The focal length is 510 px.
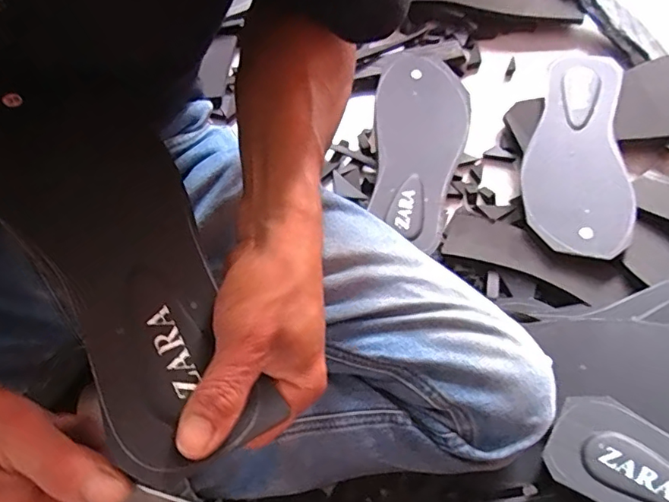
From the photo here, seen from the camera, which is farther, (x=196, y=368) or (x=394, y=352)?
(x=394, y=352)

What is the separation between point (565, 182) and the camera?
1.779 feet

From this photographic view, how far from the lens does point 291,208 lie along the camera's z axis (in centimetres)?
26.1

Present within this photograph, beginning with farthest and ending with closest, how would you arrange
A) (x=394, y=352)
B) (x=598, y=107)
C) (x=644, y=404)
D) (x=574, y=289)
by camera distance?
(x=598, y=107), (x=574, y=289), (x=644, y=404), (x=394, y=352)

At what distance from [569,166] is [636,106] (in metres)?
0.123

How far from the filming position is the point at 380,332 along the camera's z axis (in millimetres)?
357

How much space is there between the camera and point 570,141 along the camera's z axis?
56.9 cm

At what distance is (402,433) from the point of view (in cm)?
35.2

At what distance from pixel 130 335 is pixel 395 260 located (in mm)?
212

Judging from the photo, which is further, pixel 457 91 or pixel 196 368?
pixel 457 91

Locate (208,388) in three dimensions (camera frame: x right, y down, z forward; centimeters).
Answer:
(-5.6, 6.1, 21.6)

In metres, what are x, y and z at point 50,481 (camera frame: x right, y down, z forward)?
(-0.123, 0.100, 0.203)

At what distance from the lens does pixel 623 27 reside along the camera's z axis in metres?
0.663

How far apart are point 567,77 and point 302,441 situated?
19.54 inches

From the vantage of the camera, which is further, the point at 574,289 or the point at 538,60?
the point at 538,60

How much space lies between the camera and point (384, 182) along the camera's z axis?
547mm

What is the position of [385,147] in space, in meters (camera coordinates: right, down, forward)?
(0.052, -0.109, 0.568)

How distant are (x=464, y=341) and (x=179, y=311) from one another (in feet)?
0.648

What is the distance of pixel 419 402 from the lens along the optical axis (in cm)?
35.0

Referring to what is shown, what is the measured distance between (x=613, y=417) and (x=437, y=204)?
0.248 meters

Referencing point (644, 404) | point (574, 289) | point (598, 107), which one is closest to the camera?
point (644, 404)

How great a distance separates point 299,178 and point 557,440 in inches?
11.14

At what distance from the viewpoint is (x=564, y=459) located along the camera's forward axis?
381 mm
